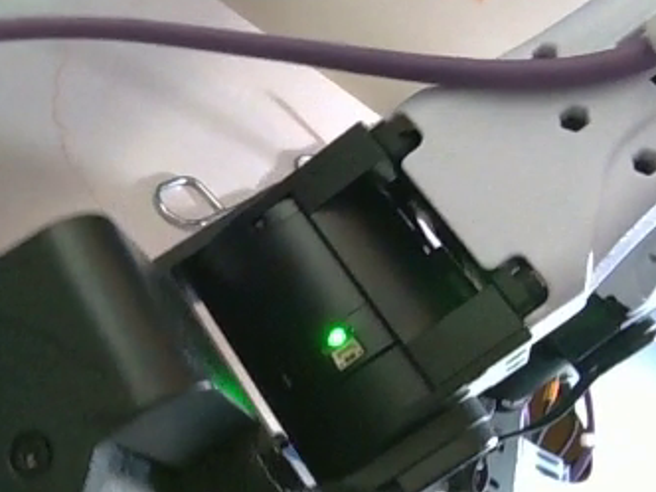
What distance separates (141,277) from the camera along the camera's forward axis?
12.2 centimetres

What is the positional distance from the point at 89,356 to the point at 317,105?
1.899ft

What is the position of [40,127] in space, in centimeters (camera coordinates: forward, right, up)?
(47.0, -17.9, 7.4)

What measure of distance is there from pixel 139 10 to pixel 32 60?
13.5cm

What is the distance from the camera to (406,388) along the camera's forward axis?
7.06 inches

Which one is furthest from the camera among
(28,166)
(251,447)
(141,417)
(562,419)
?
(562,419)

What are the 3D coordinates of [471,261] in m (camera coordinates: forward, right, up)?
(0.184, 0.032, -0.004)

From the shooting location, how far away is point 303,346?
0.618 feet

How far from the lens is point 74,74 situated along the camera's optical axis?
0.520 meters

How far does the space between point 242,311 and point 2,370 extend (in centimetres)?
9.0

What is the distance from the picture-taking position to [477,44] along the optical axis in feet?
2.462

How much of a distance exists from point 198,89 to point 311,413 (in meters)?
0.444

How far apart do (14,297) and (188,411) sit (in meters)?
0.033

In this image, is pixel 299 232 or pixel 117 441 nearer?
pixel 117 441

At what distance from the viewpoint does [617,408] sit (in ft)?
2.061

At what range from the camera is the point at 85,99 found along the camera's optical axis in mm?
511

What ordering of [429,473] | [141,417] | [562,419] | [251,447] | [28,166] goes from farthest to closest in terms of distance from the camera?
1. [562,419]
2. [28,166]
3. [429,473]
4. [251,447]
5. [141,417]

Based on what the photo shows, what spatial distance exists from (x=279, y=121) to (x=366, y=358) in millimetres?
461

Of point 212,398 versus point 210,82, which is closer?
point 212,398

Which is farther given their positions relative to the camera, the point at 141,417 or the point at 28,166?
the point at 28,166

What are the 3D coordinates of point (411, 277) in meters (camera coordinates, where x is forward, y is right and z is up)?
(0.187, 0.019, -0.008)

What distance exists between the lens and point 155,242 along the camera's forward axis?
46.2 cm

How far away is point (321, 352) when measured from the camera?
0.612 ft
